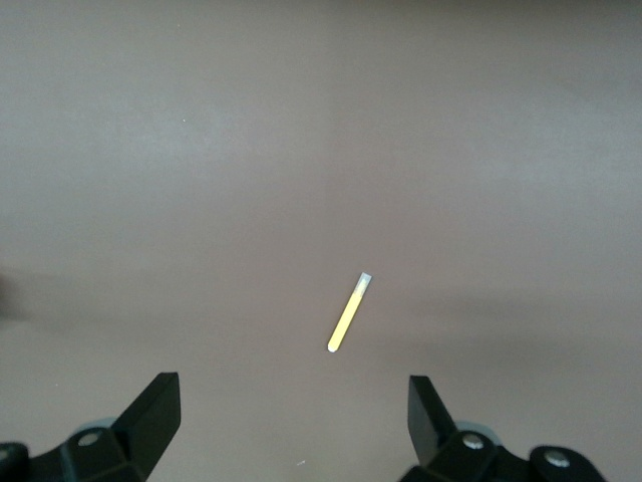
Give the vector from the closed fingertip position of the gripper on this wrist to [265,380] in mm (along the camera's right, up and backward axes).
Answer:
(-81, -158, -451)

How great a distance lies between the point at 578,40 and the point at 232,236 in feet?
1.89

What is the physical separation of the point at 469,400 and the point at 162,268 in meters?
0.53

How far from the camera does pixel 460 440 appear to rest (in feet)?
0.34

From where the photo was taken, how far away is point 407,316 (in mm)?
599

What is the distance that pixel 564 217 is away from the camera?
578 mm

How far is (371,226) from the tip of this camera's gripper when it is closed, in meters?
0.44

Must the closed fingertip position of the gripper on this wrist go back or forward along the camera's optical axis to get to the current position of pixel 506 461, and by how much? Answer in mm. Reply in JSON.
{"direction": "back", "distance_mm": 61}

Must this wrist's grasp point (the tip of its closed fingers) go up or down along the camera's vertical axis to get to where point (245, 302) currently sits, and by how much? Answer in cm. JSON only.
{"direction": "down", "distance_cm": 3.3}

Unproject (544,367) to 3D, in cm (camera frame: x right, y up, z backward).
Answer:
(34.7, -19.5, -60.5)

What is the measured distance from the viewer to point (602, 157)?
0.57 metres

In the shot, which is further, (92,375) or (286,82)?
(92,375)

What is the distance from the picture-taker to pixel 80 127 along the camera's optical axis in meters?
0.57

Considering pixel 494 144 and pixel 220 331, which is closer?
pixel 494 144

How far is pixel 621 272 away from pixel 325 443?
532 mm

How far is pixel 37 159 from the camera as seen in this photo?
1.899ft

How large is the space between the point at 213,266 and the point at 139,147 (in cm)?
20.8

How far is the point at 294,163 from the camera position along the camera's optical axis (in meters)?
0.57

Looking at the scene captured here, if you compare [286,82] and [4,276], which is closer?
[286,82]

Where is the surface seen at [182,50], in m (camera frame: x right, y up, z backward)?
(-0.205, 0.278, -0.559)

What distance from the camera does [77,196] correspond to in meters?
0.58

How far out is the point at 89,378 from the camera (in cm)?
61.7

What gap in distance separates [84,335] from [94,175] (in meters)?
0.25

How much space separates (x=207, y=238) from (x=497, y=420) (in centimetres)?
54.0

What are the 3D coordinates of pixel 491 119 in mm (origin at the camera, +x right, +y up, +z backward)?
(245, 179, -564)
